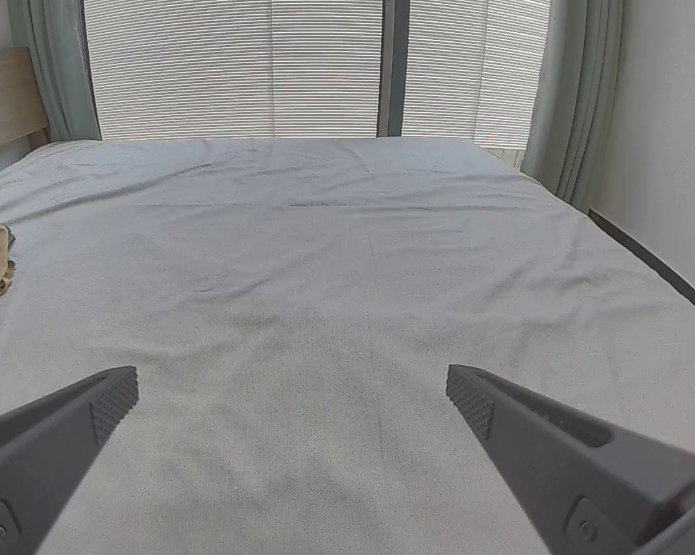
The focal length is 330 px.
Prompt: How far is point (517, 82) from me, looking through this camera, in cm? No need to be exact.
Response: 131cm.

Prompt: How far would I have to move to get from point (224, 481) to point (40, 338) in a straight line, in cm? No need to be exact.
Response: 34cm.

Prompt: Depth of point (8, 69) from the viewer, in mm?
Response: 734mm.

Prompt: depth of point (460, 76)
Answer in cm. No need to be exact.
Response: 128cm.

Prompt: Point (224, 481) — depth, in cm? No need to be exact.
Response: 28cm.

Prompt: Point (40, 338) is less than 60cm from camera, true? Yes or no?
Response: Yes.

